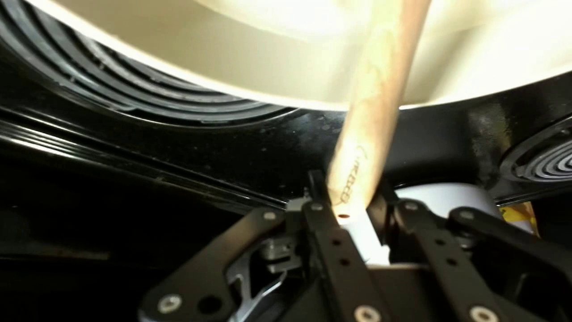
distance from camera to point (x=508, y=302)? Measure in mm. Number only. 72
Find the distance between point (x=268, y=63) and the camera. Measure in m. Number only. 0.140
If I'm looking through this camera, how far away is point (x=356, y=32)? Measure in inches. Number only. 6.0
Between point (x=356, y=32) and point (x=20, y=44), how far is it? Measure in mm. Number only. 168
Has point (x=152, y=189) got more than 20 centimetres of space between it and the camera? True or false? True
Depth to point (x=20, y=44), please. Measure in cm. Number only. 16.6
